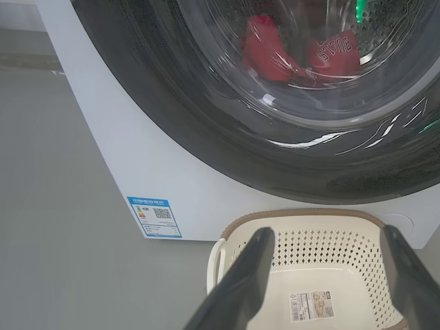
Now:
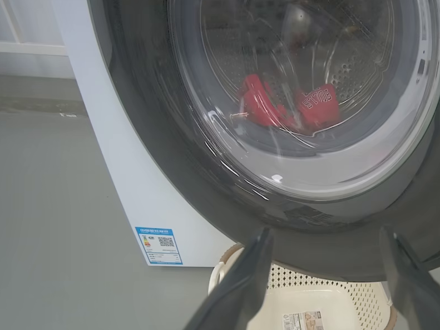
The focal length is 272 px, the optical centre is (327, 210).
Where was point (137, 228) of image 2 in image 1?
[130, 199]
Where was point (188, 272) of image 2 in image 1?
[188, 245]
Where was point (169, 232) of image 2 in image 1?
[165, 203]
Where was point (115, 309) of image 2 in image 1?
[111, 285]
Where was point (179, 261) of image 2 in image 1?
[178, 234]
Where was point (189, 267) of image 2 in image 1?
[189, 240]
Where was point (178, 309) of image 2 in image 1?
[177, 286]
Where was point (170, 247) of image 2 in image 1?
[167, 219]
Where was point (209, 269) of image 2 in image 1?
[210, 243]
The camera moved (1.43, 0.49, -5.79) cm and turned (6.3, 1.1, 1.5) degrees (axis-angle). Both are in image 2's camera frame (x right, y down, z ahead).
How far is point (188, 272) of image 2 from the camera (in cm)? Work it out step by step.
Same point in image 1: (188, 245)
Lens distortion: small
Without the rotation = (188, 245) rotated by (-6.3, -1.1, -1.5) degrees = (180, 280)
Parallax in x = 180 - 188 = -8 px, too small to triangulate
Depth by eye ~ 57.9 cm
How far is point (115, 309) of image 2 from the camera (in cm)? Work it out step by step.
Same point in image 1: (111, 285)
Lens distortion: too large to triangulate
Depth by eye ~ 48.9 cm
